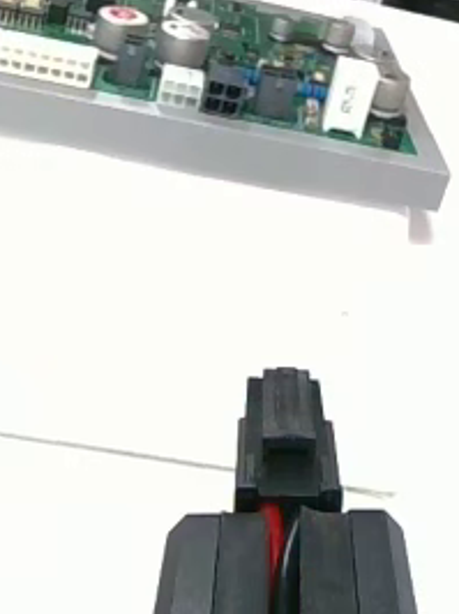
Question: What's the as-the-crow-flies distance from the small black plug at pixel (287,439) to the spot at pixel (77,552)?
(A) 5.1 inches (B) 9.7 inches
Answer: B

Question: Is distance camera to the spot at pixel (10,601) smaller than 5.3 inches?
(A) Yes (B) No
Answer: B

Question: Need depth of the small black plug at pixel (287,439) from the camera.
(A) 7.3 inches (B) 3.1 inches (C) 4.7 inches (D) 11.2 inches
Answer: C

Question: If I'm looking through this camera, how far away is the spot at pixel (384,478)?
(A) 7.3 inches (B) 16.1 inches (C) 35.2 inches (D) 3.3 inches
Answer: B

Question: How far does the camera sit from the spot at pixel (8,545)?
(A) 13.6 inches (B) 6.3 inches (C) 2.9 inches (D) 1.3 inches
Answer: A

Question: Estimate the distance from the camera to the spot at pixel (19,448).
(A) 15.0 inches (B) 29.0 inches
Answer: A

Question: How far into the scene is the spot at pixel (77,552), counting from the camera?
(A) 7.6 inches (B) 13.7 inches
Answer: B

